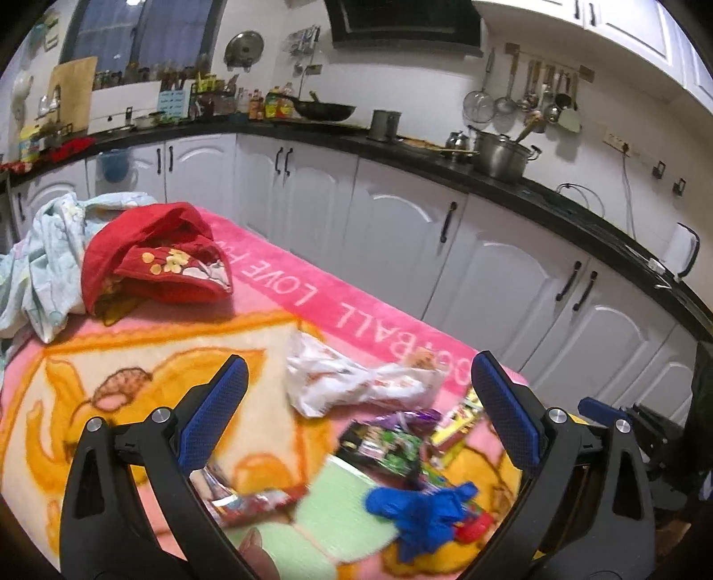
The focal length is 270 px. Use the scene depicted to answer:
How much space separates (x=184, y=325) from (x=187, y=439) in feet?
0.931

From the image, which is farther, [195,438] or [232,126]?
[232,126]

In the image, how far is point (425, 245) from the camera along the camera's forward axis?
0.829 m

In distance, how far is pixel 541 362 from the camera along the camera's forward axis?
0.692 meters

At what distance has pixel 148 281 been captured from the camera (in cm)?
28.9

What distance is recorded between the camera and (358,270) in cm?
104.5

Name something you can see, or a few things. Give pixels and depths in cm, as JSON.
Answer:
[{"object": "pink blanket", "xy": [133, 357], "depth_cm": 22.8}, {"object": "cabinets", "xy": [401, 249], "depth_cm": 89.0}, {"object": "white bag", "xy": [356, 383], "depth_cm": 23.0}]

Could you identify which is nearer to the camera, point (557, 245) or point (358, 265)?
point (557, 245)

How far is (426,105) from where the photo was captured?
112.0cm

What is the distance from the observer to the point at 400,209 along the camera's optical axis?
839 millimetres

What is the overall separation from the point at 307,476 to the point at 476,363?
17.8cm

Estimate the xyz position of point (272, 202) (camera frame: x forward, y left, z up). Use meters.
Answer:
(1.229, 0.399, 0.388)

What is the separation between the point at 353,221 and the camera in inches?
38.37

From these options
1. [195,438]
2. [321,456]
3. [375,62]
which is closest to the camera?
[195,438]

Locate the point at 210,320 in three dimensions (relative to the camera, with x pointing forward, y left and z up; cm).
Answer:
(31.1, 18.5, -4.6)

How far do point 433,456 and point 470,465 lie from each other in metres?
0.051

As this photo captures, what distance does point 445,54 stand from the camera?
37.03 inches

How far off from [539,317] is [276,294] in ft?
2.331
